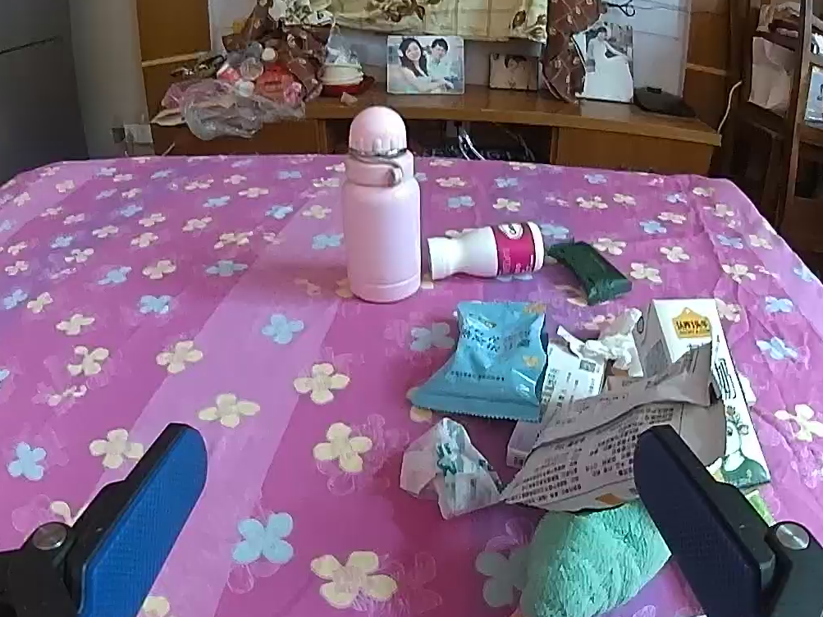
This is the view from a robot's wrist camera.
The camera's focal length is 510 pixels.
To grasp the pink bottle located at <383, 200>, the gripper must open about 2.5 inches.
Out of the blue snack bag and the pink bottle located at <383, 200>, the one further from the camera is the pink bottle.
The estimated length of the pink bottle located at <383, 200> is 6.7 inches.
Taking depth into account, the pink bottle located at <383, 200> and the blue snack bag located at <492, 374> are 6.7 inches apart.
